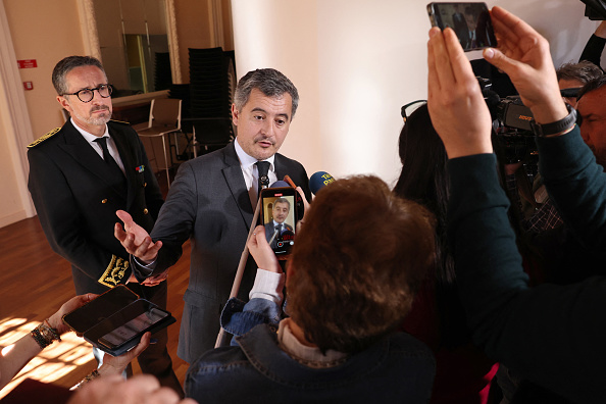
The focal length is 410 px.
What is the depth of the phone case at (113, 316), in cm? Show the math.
Opposite edges: (63, 318), (175, 320)
Real size ≈ 27.7 cm
Apparent size = √((175 − 63)² + (320 − 318)²) = 112 px
Depth = focal length × real size / apparent size = 410 × 27.7 / 112 = 101.4 cm
